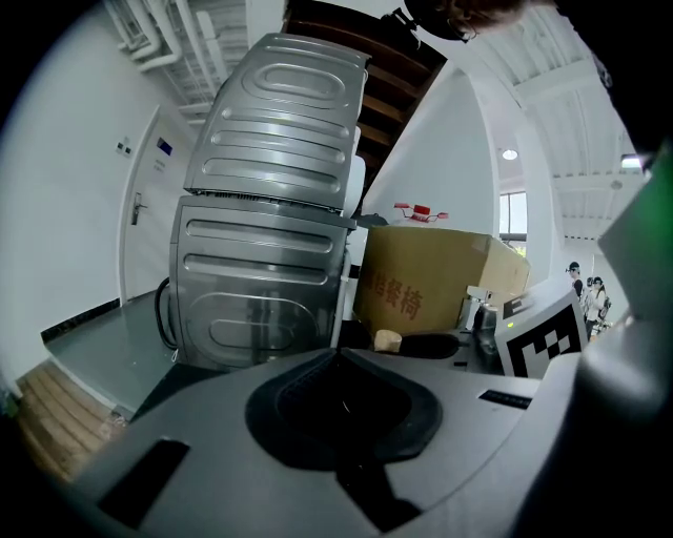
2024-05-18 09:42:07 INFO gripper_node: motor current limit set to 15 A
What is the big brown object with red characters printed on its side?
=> It is a cardboard box.
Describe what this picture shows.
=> A wide-angle view from a gripper shows two grey metal appliances stacked one on the other, with a brown box beside them, in a white-walled indoor space with a staircase overhead.
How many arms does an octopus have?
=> An octopus has eight arms.
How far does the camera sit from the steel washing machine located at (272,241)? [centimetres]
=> Somewhere near 39.8 cm.
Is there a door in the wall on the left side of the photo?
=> Yes, there is a white door on the left.
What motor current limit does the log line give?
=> The motor current limit is 15 A.
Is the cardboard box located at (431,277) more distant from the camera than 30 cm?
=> yes
